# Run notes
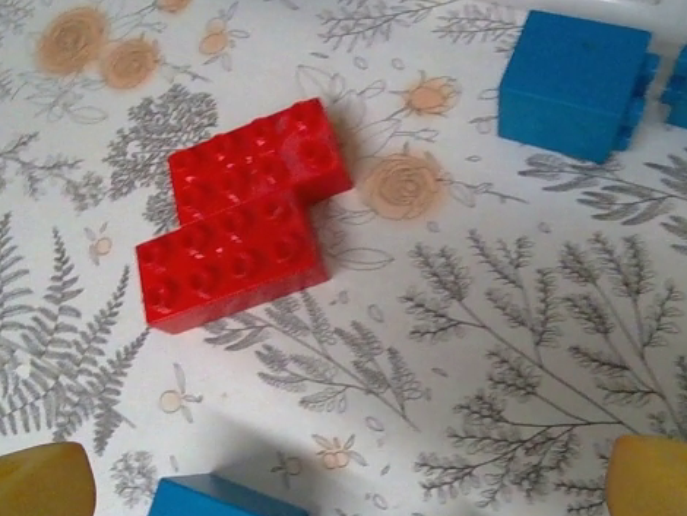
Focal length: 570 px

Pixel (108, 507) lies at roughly 7.9 inches from the camera.
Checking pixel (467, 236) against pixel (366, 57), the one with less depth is pixel (467, 236).
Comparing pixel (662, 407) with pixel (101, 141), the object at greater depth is pixel (101, 141).
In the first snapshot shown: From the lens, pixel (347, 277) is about 8.1 inches away.
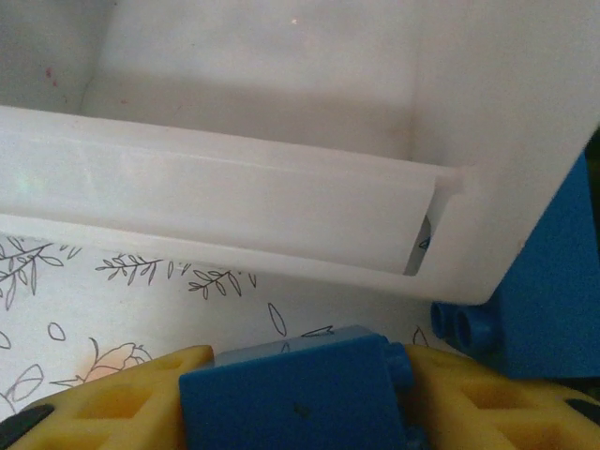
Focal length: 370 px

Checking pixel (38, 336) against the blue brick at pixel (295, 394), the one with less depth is the blue brick at pixel (295, 394).
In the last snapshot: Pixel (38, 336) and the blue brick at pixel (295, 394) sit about 3.1 inches from each other.
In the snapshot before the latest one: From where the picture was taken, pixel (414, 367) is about 7.5 inches away.
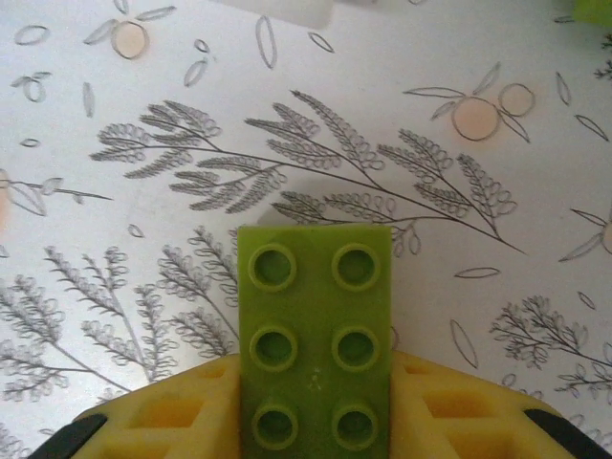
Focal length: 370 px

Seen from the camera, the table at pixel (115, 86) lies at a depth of 3.7 inches.
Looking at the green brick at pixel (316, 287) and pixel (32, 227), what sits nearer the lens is the green brick at pixel (316, 287).
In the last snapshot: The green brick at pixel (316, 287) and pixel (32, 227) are 3.1 inches apart.
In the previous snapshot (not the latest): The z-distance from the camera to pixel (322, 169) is 2.5 inches.
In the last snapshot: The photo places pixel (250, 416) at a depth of 3.1 inches.
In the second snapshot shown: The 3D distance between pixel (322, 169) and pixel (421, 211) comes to 0.7 inches.
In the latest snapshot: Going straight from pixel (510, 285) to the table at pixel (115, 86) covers 4.4 inches.
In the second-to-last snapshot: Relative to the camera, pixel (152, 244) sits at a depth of 2.8 inches.
